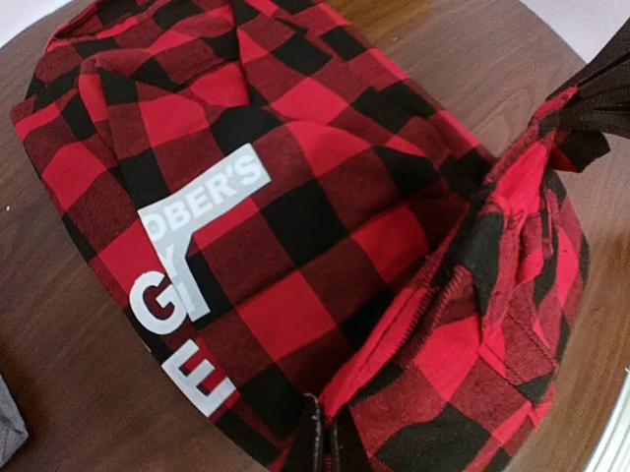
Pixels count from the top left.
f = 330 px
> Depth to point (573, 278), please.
Point (573, 278) sits 196 mm from the camera.
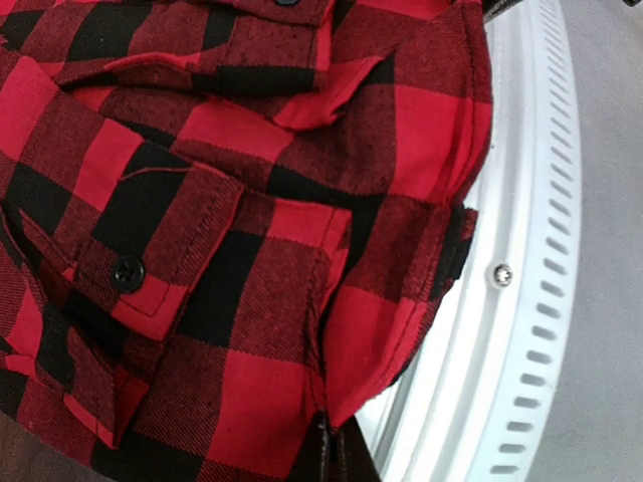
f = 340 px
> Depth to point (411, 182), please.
Point (411, 182) sits 103 mm from the camera.
